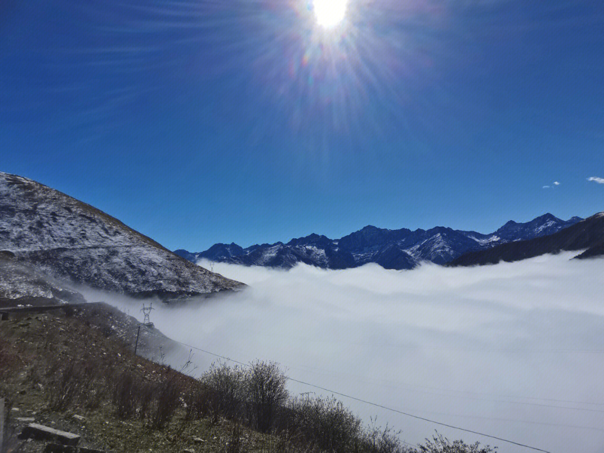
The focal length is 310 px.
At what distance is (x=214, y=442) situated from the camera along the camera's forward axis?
13570 mm

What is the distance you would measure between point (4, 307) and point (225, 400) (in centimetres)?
3530

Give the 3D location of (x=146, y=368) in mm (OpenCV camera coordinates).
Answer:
(-14775, 13449, 29000)

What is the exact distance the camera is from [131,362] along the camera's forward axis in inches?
1122

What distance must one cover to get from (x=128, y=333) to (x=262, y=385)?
3367 cm

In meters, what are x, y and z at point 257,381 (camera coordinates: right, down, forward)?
(-4.61, 16.09, 31.70)

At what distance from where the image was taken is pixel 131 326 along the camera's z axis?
56031 millimetres

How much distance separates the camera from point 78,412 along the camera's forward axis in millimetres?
12242

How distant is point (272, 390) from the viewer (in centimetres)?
3148

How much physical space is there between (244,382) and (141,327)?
3837cm

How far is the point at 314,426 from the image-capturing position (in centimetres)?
2991

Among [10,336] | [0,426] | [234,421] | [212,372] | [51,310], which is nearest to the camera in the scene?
[0,426]

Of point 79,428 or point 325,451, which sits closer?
point 79,428

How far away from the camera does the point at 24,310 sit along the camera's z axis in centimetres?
3319

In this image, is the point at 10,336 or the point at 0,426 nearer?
the point at 0,426

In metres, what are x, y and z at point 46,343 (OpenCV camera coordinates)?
(-18.86, 8.61, 22.58)

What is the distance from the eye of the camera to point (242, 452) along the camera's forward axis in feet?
44.5

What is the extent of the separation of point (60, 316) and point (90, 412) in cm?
3307

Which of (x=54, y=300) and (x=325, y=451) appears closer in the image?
(x=325, y=451)

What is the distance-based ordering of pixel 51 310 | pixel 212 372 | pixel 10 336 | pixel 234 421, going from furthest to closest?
pixel 51 310 → pixel 212 372 → pixel 10 336 → pixel 234 421

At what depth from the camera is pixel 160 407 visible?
14.4 meters

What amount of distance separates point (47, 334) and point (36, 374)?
13702mm

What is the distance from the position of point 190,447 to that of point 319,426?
2150cm
